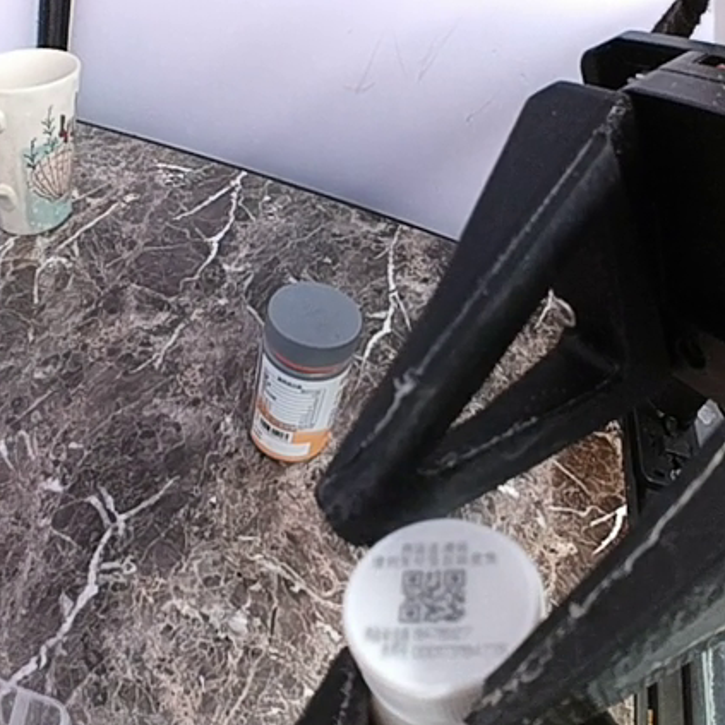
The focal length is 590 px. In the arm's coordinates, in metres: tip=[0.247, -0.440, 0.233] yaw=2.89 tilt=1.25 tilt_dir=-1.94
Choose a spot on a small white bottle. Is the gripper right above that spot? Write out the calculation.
Small white bottle: pixel (444, 597)
Going straight down, the gripper lands at: (453, 667)
Error right in the picture ≈ -0.012 m
Error up in the picture ≈ -0.001 m
Picture right, in the arm's axes = (cos(yaw), sin(yaw)) = (cos(2.89), sin(2.89)) = (-0.969, 0.249)
Picture up, in the arm's axes = (-sin(yaw), cos(yaw)) = (-0.249, -0.969)
Move = error right * picture right + error up * picture up = -0.012 * (-0.969, 0.249) + (-0.001) * (-0.249, -0.969) = (0.012, -0.002) m
New position = tip + move = (0.247, -0.440) + (0.012, -0.002) = (0.259, -0.442) m
Distance to move = sqrt(0.012^2 + (-0.002)^2) = 0.012 m
Lined up (within 0.02 m)? 0.012 < 0.02, so yes
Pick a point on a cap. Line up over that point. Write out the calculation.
Cap: pixel (314, 323)
Going straight down, the gripper lands at: (453, 667)
Error right in the picture ≈ -0.035 m
Error up in the picture ≈ 0.201 m
Picture right, in the arm's axes = (cos(yaw), sin(yaw)) = (cos(2.89), sin(2.89)) = (-0.969, 0.249)
Picture up, in the arm's axes = (-sin(yaw), cos(yaw)) = (-0.249, -0.969)
Move = error right * picture right + error up * picture up = -0.035 * (-0.969, 0.249) + 0.201 * (-0.249, -0.969) = (-0.016, -0.203) m
New position = tip + move = (0.247, -0.440) + (-0.016, -0.203) = (0.231, -0.643) m
Distance to move = sqrt((-0.016)^2 + (-0.203)^2) = 0.204 m
Lined up before the move (within 0.02 m)? 0.204 >= 0.02, so no
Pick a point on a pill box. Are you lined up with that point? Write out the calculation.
Pill box: pixel (2, 722)
Going straight down, the gripper lands at: (453, 667)
Error right in the picture ≈ -0.154 m
Error up in the picture ≈ -0.013 m
Picture right, in the arm's axes = (cos(yaw), sin(yaw)) = (cos(2.89), sin(2.89)) = (-0.969, 0.249)
Picture up, in the arm's axes = (-sin(yaw), cos(yaw)) = (-0.249, -0.969)
Move = error right * picture right + error up * picture up = -0.154 * (-0.969, 0.249) + (-0.013) * (-0.249, -0.969) = (0.152, -0.026) m
New position = tip + move = (0.247, -0.440) + (0.152, -0.026) = (0.399, -0.466) m
Distance to move = sqrt(0.152^2 + (-0.026)^2) = 0.154 m
Lined up (within 0.02 m)? 0.154 >= 0.02, so no
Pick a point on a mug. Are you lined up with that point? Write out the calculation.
Mug: pixel (48, 86)
Going straight down, the gripper lands at: (453, 667)
Error right in the picture ≈ -0.279 m
Error up in the picture ≈ 0.345 m
Picture right, in the arm's axes = (cos(yaw), sin(yaw)) = (cos(2.89), sin(2.89)) = (-0.969, 0.249)
Picture up, in the arm's axes = (-sin(yaw), cos(yaw)) = (-0.249, -0.969)
Move = error right * picture right + error up * picture up = -0.279 * (-0.969, 0.249) + 0.345 * (-0.249, -0.969) = (0.184, -0.404) m
New position = tip + move = (0.247, -0.440) + (0.184, -0.404) = (0.431, -0.844) m
Distance to move = sqrt(0.184^2 + (-0.404)^2) = 0.444 m
Lined up (within 0.02 m)? 0.444 >= 0.02, so no
